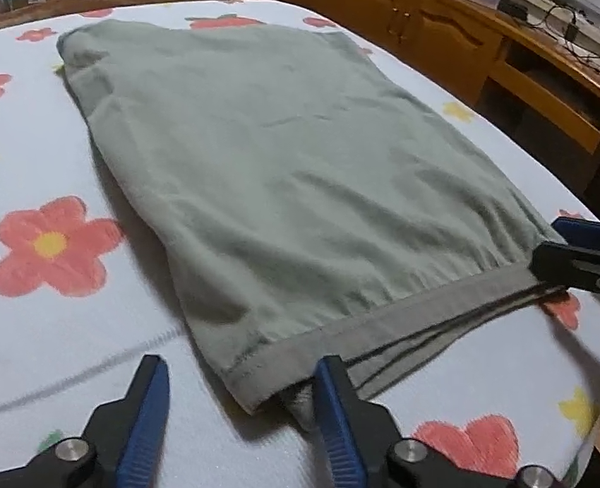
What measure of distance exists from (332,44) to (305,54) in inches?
1.67

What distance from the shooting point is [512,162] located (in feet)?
0.984

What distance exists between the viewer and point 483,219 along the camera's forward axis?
0.673 ft

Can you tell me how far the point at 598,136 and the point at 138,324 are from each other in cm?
126.7

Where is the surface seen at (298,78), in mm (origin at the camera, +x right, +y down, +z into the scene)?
(1, -104, 264)

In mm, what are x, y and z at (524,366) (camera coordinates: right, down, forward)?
(98, 50, 164)

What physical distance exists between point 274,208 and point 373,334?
6.3 cm

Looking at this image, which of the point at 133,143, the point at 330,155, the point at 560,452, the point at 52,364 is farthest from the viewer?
the point at 330,155

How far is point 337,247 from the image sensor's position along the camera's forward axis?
0.543 feet

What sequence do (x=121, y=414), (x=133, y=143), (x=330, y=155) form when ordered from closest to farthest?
(x=121, y=414)
(x=133, y=143)
(x=330, y=155)

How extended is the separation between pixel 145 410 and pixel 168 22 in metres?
0.358

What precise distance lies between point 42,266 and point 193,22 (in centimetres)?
30.1

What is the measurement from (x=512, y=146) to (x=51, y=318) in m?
0.340

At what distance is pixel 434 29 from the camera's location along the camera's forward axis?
4.188 feet

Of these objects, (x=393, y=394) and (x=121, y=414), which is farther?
(x=393, y=394)

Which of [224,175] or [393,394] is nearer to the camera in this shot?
[393,394]

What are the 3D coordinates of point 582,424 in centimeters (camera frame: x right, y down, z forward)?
(12.7, 7.5, 15.0)

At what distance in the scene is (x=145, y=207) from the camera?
0.504ft

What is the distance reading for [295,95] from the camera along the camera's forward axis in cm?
24.7

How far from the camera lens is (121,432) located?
78 mm

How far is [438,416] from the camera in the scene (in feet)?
0.455

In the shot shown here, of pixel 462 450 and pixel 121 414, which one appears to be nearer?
pixel 121 414

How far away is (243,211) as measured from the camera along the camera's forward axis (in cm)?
16.4
